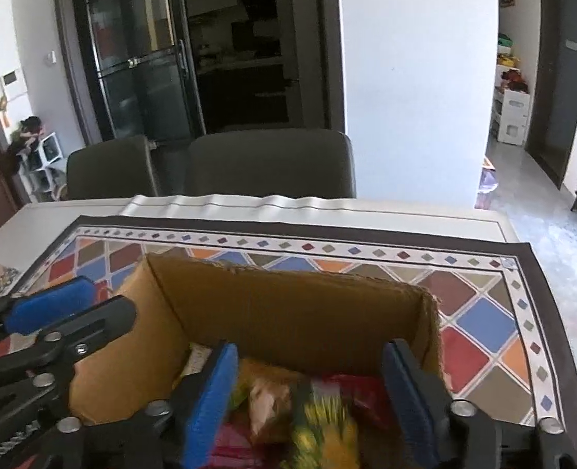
<question>Which is closer to the camera if you compare the tablecloth at [488, 317] and the point at [323, 162]? Tell me briefly.</question>
<answer>I'd say the tablecloth at [488, 317].</answer>
<question>Which is closer to where the photo was taken from, the point at [457, 103] or the open cardboard box at [306, 312]? Tell me briefly.</question>
<answer>Pretty sure it's the open cardboard box at [306, 312].</answer>
<question>Who's closer to the camera, the point at [527, 311] or the point at [107, 111]? Tell me briefly.</question>
<answer>The point at [527, 311] is the nearer one.</answer>
<question>Depth reading at the point at [268, 137]? Tell me briefly.</question>
<answer>I'd estimate 25.0 in.</answer>
<question>For this image, determine the depth of the point at [259, 299]. Tell me briefly.</question>
<answer>The camera is 9.6 in from the point at [259, 299].</answer>
<question>How far away from the viewer does the point at [318, 245] sit? Tell me briefly.</question>
<answer>Looks like 19.2 in.</answer>
<question>how far between the point at [323, 162] and the tablecloth at [488, 317]
Tell me briefly.</question>
<answer>16.2 in</answer>
